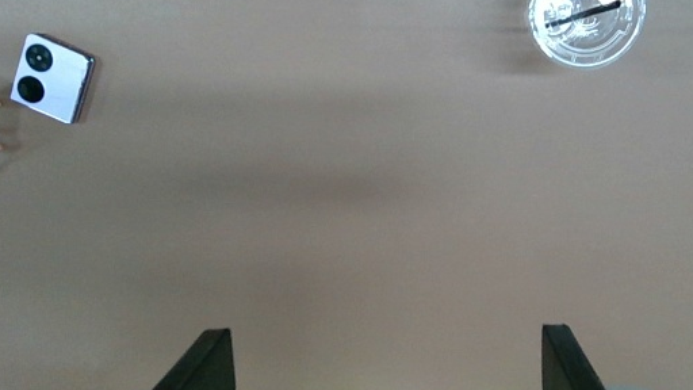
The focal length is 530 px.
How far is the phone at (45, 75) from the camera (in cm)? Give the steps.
True size ≈ 8.1 cm
Edge pixels: (18, 65), (88, 91)
Size in the image = √((88 − 18)² + (91 − 65)²) = 75 px
Distance = focal length × true size ÷ size in the image = 530 × 8.1 ÷ 75 = 57.2 cm
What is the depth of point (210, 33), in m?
0.60
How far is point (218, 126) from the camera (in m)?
0.62
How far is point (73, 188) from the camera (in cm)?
64.8
